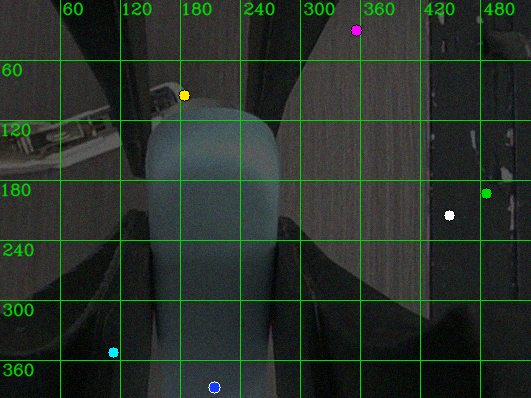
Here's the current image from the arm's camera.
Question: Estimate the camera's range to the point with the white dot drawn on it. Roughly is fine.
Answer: 40 centimeters.

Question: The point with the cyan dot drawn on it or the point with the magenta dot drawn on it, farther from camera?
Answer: The point with the magenta dot drawn on it.

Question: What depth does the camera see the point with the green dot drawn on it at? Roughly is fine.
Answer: 40 centimeters.

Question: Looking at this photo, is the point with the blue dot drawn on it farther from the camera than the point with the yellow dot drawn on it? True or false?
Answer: False.

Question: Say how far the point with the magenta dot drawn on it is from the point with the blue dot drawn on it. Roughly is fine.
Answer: 31 centimeters.

